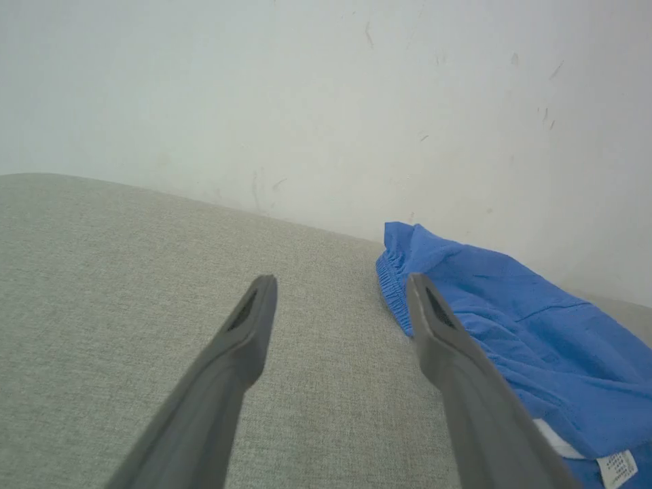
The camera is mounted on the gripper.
- What depth does the camera see the point at (363,352) at?
- 24.6 centimeters
- How far does the camera sit from the point at (532,282)?
- 30.6 centimeters
- I'm trying to tell which is farther from the camera, the point at (564,146) or the point at (266,428).
- the point at (564,146)
- If you measured straight from the point at (513,371) to the point at (532,282) with a ruler, what would you get?
- 12.8 centimeters
- Seen from the camera, which is farther off, the point at (516,54) or the point at (98,236)?
- the point at (516,54)
- How far is the point at (513,371) from where the picture was taken?
- 21.2 centimeters
